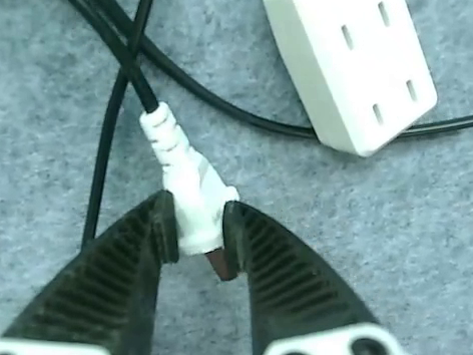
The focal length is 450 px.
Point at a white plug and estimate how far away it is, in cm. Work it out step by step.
Position in the image: (342, 25)
Opposite edges: (285, 64), (409, 13)
Size in pixels = √((409 − 285)² + (64 − 13)²) = 134 px
Actual size ≈ 3.3 cm
Depth = focal length × actual size / size in pixels = 450 × 3.3 / 134 = 11.1 cm
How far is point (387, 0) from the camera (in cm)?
11.2
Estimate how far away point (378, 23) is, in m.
0.112
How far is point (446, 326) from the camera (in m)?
0.174
